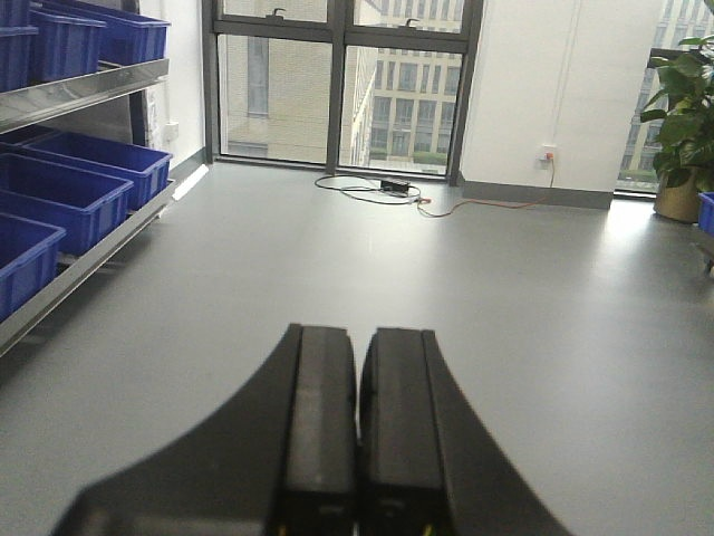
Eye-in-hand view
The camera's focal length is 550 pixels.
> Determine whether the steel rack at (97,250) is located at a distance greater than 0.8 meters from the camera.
Yes.
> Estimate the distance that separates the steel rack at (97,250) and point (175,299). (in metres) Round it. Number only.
0.3
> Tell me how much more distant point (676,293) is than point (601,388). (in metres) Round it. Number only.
0.6
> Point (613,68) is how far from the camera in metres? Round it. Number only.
3.5
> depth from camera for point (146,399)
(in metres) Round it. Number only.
1.5
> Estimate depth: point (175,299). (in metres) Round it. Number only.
2.0
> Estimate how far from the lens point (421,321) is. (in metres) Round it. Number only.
1.9
